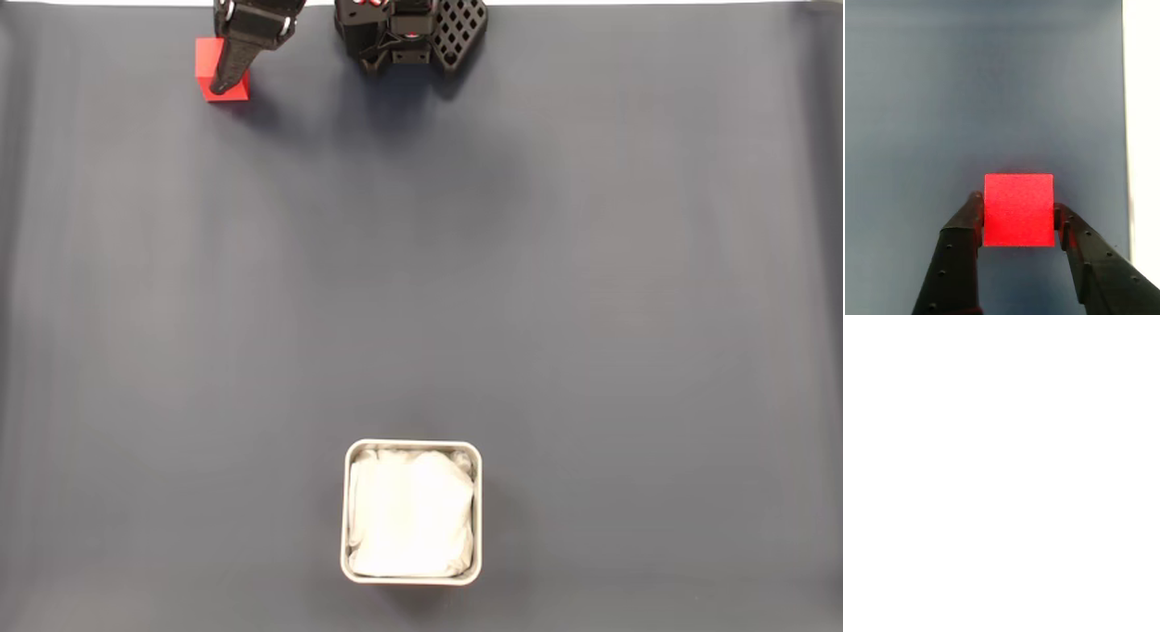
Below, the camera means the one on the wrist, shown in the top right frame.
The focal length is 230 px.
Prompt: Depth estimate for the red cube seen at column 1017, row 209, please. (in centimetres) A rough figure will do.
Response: about 13 cm

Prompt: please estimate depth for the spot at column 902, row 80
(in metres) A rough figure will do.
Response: about 0.19 m

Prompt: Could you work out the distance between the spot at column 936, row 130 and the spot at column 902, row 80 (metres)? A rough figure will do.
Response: about 0.05 m

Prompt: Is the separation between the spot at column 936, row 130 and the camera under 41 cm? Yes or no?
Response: yes

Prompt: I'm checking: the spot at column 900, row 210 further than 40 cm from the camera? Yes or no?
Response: no

